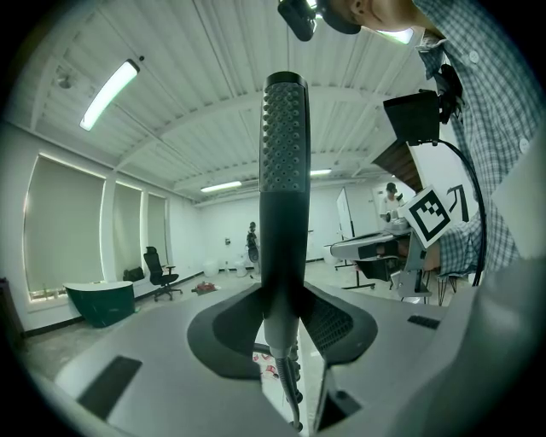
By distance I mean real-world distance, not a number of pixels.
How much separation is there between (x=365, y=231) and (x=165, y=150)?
616.4 centimetres

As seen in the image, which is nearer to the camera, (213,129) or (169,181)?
(213,129)

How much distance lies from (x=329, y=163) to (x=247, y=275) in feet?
12.933

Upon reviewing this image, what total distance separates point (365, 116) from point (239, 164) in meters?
2.965

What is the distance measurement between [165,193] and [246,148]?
292.4cm

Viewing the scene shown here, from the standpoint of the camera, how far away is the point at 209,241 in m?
4.553

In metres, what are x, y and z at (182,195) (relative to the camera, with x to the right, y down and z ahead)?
(-3.289, -0.751, 3.895)

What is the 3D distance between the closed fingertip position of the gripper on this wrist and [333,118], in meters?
2.702

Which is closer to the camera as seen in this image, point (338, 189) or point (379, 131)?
point (379, 131)

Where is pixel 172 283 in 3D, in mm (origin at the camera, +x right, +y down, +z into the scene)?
(-2951, 1901, 2851)

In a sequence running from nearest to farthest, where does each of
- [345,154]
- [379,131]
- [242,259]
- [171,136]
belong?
[171,136] < [379,131] < [345,154] < [242,259]

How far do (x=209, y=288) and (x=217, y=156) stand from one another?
8.821ft

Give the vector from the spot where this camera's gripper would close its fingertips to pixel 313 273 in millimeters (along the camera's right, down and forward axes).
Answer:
(968, 1423, 3041)

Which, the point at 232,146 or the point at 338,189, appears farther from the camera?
the point at 338,189

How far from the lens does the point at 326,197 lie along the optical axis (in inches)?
173.83

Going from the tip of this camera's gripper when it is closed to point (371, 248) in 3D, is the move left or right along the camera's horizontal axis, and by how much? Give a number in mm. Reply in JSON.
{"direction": "right", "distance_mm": 121}

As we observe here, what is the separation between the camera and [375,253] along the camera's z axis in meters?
0.144

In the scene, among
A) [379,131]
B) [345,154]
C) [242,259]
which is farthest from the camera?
[242,259]

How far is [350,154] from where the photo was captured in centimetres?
284.7

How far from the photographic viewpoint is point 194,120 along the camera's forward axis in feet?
4.367

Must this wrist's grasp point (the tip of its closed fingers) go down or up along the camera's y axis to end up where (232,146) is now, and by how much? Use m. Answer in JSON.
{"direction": "up", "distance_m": 1.506}

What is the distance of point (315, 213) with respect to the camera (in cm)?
439.6

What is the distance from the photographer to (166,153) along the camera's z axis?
6.484 ft

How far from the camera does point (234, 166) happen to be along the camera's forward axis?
3113 mm

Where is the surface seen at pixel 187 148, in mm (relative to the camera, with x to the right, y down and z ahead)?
(-1768, -1362, 2086)

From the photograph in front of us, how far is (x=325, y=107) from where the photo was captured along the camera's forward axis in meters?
1.606

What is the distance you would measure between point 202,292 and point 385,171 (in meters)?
6.140
